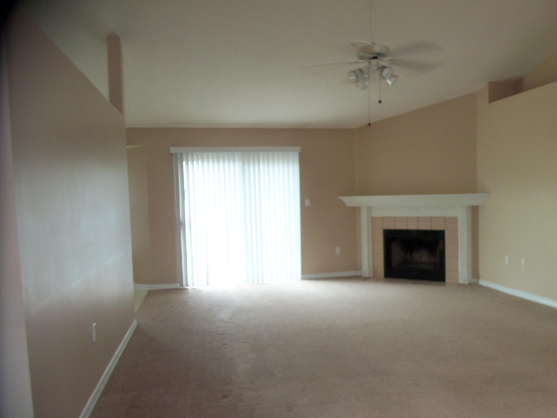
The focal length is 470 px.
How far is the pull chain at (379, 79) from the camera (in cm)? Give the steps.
Edges: (379, 73), (379, 103)
True size ≈ 27.6 cm
Size in pixels = 103 - 73 = 30 px
Distance from the camera = focal length · true size / size in pixels = 470 · 27.6 / 30 = 432.4 cm
